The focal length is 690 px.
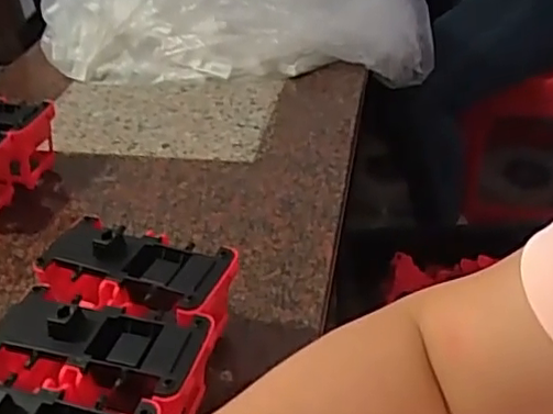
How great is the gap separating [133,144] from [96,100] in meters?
0.16

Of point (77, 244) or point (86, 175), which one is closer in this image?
point (77, 244)

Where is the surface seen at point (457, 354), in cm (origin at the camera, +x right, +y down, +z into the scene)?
(8.1, 6.6, 31.3)

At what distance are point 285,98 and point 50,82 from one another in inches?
15.01

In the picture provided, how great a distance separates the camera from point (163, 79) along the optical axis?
1.03 metres

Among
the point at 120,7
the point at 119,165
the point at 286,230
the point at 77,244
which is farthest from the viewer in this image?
the point at 120,7

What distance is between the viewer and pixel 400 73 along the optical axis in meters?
1.11

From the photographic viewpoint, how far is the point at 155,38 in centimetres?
103.6

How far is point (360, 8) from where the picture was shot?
1.12 m

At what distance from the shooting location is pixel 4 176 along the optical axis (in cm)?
77.4

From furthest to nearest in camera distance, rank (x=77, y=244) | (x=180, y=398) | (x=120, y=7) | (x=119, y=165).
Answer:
(x=120, y=7) → (x=119, y=165) → (x=77, y=244) → (x=180, y=398)

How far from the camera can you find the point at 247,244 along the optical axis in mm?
702

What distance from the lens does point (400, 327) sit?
33.6 cm

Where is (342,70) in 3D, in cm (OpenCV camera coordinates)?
(9.8, -20.5, 103.7)

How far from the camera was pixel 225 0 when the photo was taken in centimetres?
101.2

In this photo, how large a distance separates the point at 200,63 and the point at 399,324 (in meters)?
0.76

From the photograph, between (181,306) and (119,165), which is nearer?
(181,306)

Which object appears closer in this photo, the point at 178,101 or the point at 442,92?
the point at 178,101

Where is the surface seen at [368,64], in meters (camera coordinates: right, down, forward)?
(0.139, -0.216, 1.048)

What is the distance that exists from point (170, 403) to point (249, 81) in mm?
669

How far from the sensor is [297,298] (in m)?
0.64

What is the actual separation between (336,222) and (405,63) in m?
0.46
